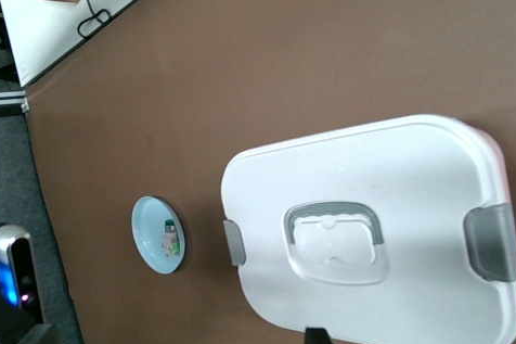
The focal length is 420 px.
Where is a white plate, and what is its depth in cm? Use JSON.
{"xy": [151, 209], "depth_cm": 96.3}
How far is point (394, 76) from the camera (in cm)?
52.9
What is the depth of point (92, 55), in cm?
103.1
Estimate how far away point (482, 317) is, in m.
0.37
